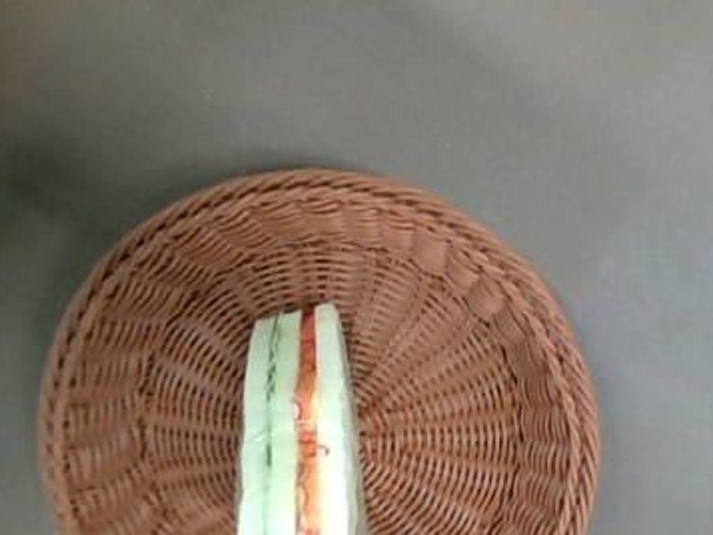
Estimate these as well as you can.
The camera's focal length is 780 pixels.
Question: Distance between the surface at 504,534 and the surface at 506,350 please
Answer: The distance of the surface at 504,534 from the surface at 506,350 is about 4.3 inches.

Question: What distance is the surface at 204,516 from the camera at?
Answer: The surface at 204,516 is at a depth of 18.1 inches.

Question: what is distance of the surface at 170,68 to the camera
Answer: The camera sees the surface at 170,68 at a depth of 18.1 inches.

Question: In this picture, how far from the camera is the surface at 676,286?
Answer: In camera coordinates, the surface at 676,286 has a depth of 16.9 inches.

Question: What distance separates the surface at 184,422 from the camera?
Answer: The image puts the surface at 184,422 at a depth of 18.0 inches.

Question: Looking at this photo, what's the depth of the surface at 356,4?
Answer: From the look of it, the surface at 356,4 is 17.5 inches from the camera.

